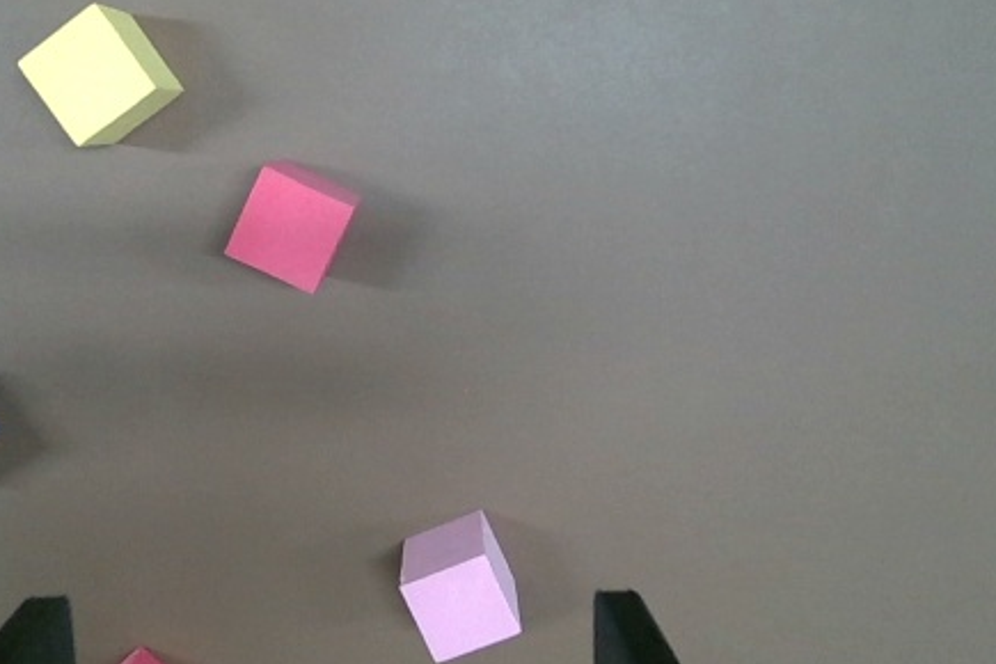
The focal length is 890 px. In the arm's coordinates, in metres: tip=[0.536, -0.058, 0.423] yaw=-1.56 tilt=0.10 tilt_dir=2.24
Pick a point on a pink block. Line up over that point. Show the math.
Pink block: at (294, 216)
Where the gripper would land: (422, 260)
Gap right in the image: about -0.073 m
Gap up in the image: about 0.036 m
Image right, in the arm's axes = (cos(yaw), sin(yaw)) = (cos(-1.56), sin(-1.56)) = (0.011, -1.000)
Image up, in the arm's axes = (-sin(yaw), cos(yaw)) = (1.000, 0.011)
Move = gap right * image right + gap up * image up = -0.073 * (0.011, -1.000) + 0.036 * (1.000, 0.011) = (0.035, 0.073) m
Goal = tip + move = (0.536, -0.058) + (0.035, 0.073) = (0.571, 0.015) m
Length of the move = sqrt(0.035^2 + 0.073^2) = 0.081 m
Already lined up (within 0.02 m)? 0.081 >= 0.02, so no
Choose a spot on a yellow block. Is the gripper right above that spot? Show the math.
Yellow block: at (97, 72)
Where the gripper would land: (422, 260)
Gap right in the image: about -0.184 m
Gap up in the image: about 0.120 m
Image right, in the arm's axes = (cos(yaw), sin(yaw)) = (cos(-1.56), sin(-1.56)) = (0.011, -1.000)
Image up, in the arm's axes = (-sin(yaw), cos(yaw)) = (1.000, 0.011)
Move = gap right * image right + gap up * image up = -0.184 * (0.011, -1.000) + 0.120 * (1.000, 0.011) = (0.118, 0.185) m
Goal = tip + move = (0.536, -0.058) + (0.118, 0.185) = (0.654, 0.127) m
Length of the move = sqrt(0.118^2 + 0.185^2) = 0.219 m
Lined up (within 0.02 m)? 0.219 >= 0.02, so no
